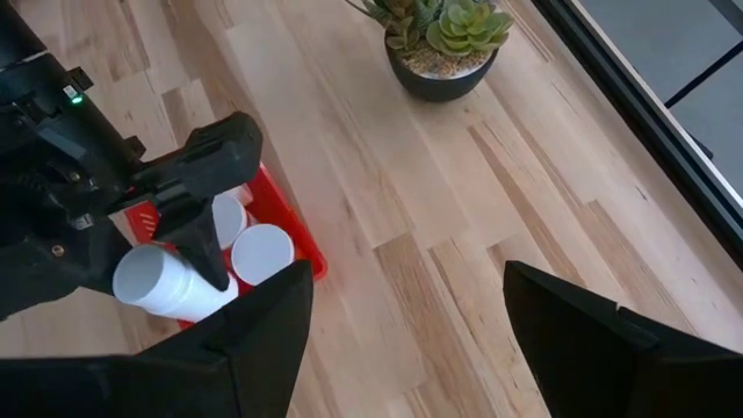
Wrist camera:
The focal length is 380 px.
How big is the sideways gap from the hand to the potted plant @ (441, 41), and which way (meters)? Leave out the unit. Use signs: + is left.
-0.043

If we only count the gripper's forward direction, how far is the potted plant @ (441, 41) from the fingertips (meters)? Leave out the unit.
0.249

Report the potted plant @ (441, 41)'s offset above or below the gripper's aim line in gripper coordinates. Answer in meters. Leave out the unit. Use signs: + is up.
0.077

